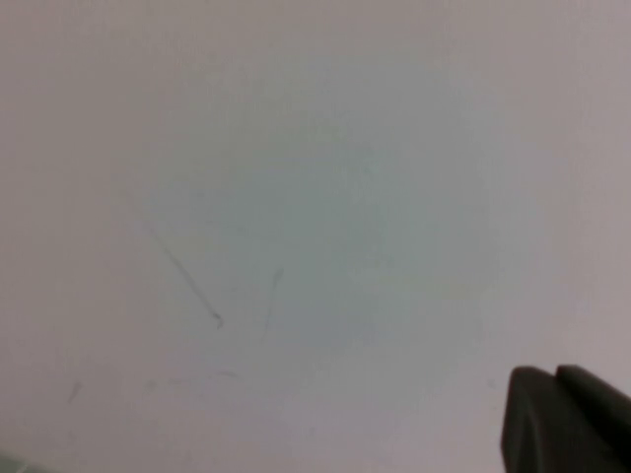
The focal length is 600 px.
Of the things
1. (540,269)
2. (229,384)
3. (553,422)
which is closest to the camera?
(553,422)

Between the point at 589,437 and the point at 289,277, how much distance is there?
0.342m

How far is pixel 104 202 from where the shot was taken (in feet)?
1.510

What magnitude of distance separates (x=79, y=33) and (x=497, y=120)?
0.294 m

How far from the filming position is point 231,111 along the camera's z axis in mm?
398

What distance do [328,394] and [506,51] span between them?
0.280 meters

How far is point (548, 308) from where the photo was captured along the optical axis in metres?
0.391

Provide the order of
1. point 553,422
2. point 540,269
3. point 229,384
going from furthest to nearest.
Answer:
point 229,384
point 540,269
point 553,422

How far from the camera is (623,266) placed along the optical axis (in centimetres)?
37.2

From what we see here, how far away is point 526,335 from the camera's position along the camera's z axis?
40.1cm

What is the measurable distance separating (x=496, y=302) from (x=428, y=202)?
8.2 centimetres

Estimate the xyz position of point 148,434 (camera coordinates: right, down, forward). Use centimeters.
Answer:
(-14.4, 16.1, 52.4)

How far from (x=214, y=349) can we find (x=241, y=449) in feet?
0.313

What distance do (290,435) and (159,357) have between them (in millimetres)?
126

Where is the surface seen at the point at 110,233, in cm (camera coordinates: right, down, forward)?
(-15.7, -1.3, 46.6)

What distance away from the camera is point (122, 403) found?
515 millimetres

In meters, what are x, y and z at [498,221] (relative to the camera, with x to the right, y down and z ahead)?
(0.115, -0.018, 0.374)

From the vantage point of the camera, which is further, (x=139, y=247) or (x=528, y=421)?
(x=139, y=247)

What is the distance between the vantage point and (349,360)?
0.457m

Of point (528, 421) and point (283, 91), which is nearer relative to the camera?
point (528, 421)

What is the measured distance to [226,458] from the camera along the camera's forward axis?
1.684 ft

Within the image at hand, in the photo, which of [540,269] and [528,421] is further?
[540,269]

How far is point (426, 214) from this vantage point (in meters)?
0.383
